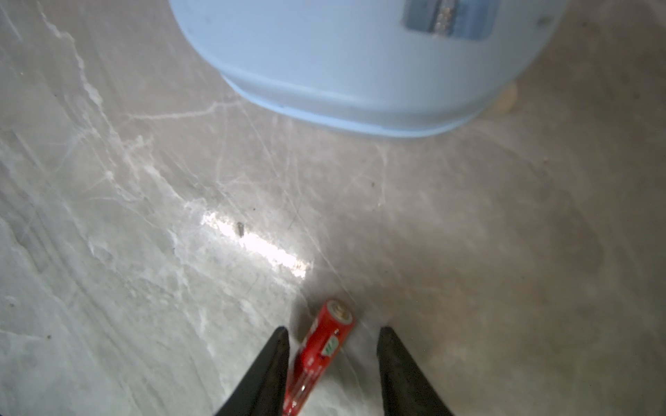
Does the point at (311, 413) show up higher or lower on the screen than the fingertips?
lower
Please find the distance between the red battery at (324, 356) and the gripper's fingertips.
around 0.6 cm
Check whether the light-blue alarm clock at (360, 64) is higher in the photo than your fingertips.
yes
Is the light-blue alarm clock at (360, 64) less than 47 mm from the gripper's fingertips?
no
